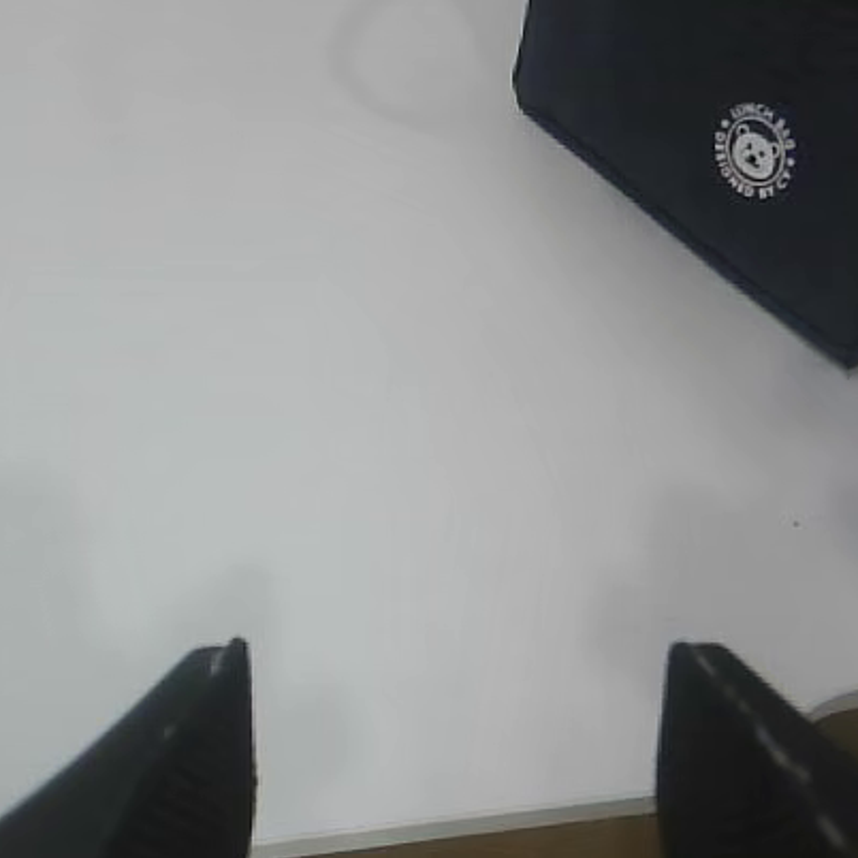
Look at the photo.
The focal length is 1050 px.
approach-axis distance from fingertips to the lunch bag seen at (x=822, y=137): 246 millimeters
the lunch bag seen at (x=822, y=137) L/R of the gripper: Right
